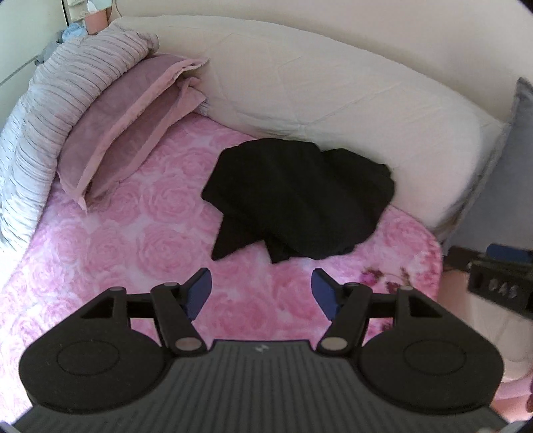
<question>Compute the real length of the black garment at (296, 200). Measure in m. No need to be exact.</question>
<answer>0.40 m.</answer>
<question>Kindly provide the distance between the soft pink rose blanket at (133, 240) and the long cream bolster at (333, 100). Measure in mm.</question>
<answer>518 mm.</answer>
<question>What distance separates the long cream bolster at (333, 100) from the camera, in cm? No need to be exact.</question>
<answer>47 cm.</answer>
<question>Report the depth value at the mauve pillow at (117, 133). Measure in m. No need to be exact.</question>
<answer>0.48 m.</answer>
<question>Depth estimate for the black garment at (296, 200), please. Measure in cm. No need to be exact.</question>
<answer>48 cm.</answer>
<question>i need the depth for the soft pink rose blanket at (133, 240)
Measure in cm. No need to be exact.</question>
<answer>48 cm.</answer>
